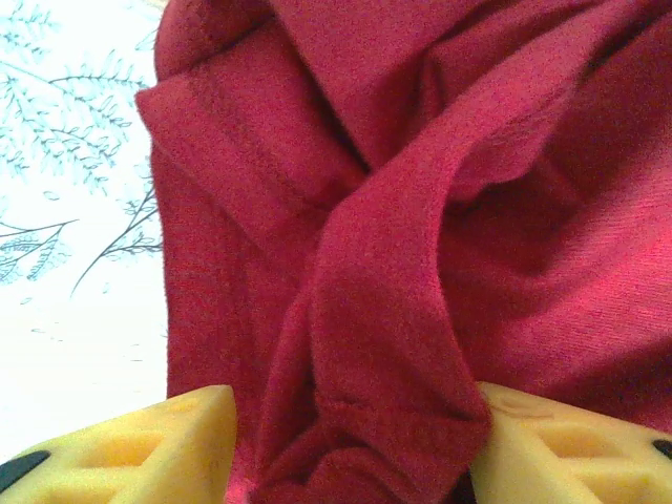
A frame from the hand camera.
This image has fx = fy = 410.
depth at the spot at pixel (512, 42): 88 millimetres
depth at the spot at pixel (321, 39): 90 millimetres
depth at the spot at pixel (295, 257): 110 millimetres
depth at the spot at pixel (69, 302): 131 millimetres
depth at the spot at pixel (585, 28): 83 millimetres
depth at the spot at pixel (631, 202): 82 millimetres
point-to-point distance the spot at pixel (437, 460)–the spot at pixel (69, 302): 121 millimetres
